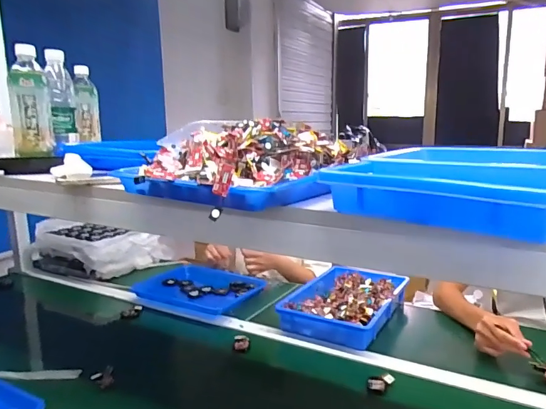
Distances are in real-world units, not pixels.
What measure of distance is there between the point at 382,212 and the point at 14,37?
4.727ft

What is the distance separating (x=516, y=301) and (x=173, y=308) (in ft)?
3.126

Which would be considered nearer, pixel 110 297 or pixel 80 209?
pixel 80 209

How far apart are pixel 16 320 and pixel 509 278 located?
1.481 meters

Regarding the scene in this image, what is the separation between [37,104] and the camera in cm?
76.9

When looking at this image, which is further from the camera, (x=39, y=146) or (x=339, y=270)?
(x=339, y=270)

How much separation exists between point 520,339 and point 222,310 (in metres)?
0.677

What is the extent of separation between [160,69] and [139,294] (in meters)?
1.545

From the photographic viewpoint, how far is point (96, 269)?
1.291 metres

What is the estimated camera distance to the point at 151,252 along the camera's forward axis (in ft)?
4.717

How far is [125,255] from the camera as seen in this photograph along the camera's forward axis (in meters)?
1.361

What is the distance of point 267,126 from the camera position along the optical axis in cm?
52.6

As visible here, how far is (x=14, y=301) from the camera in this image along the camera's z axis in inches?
55.39

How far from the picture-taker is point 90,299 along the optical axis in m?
1.662

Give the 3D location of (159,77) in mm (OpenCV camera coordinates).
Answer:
(-612, -692, 2345)

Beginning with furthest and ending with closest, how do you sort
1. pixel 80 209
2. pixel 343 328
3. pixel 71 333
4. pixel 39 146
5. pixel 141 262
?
pixel 71 333 → pixel 141 262 → pixel 343 328 → pixel 39 146 → pixel 80 209

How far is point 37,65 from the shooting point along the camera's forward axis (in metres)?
0.783

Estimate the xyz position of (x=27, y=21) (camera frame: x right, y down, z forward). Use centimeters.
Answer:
(-80.2, -60.5, 145.7)

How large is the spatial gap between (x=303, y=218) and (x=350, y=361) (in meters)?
0.511

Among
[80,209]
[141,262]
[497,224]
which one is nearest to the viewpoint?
[497,224]

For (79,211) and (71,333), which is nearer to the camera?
(79,211)

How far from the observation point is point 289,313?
984 mm

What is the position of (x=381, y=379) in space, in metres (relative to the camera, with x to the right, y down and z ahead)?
(0.208, 0.337, 0.788)
